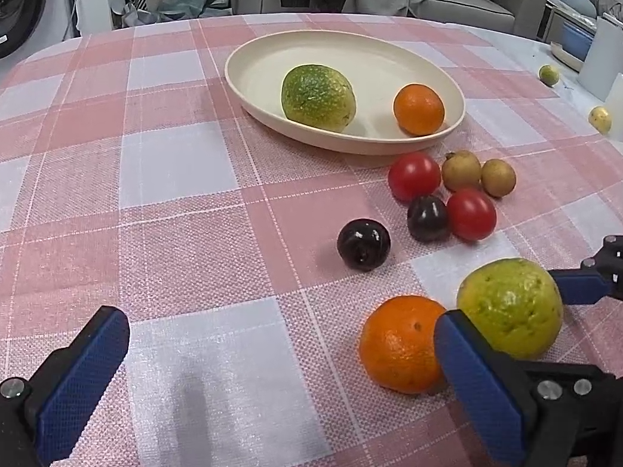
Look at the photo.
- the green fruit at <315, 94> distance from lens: 21.6 centimeters
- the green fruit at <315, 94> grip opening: 4.8 centimeters
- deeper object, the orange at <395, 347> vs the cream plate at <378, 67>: the cream plate
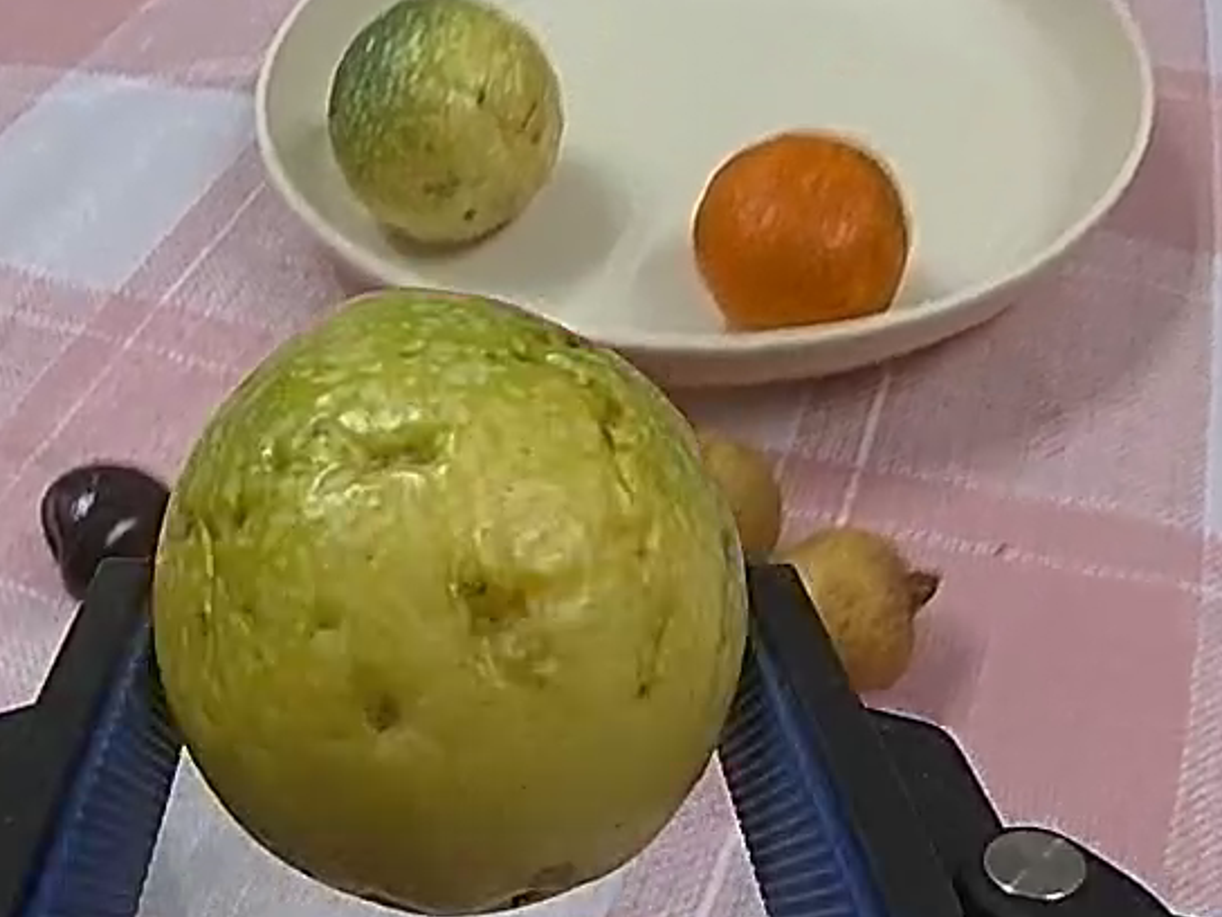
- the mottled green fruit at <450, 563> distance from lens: 9.0 centimeters
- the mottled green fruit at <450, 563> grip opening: 4.4 centimeters
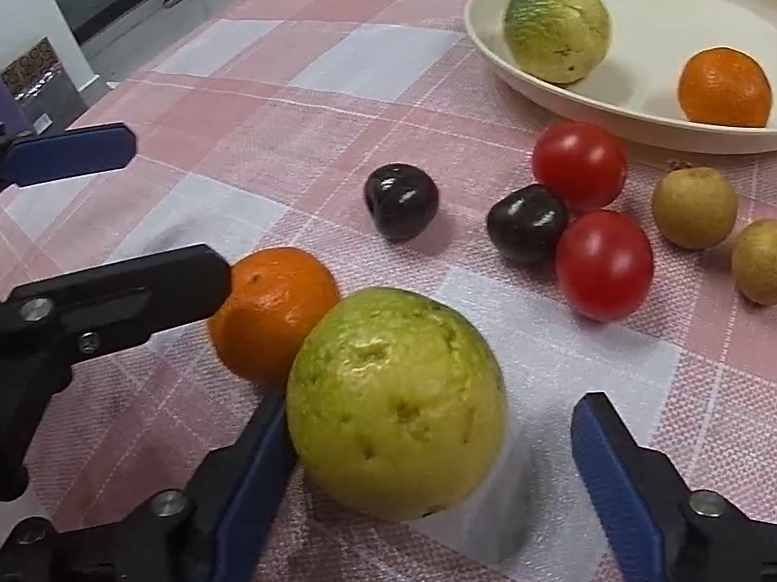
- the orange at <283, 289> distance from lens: 12.6 centimeters
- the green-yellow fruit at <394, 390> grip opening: 4.3 centimeters
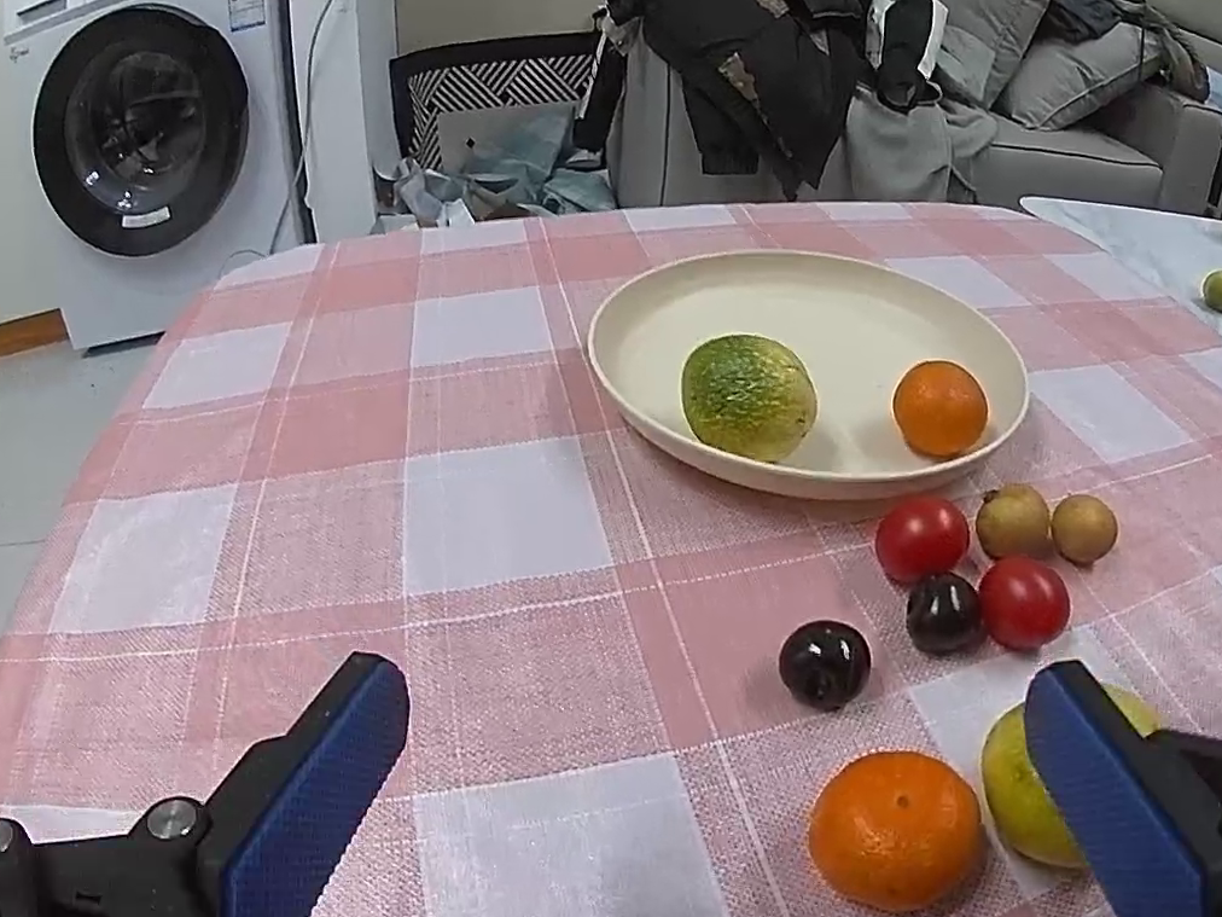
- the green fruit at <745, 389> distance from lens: 25.8 centimeters
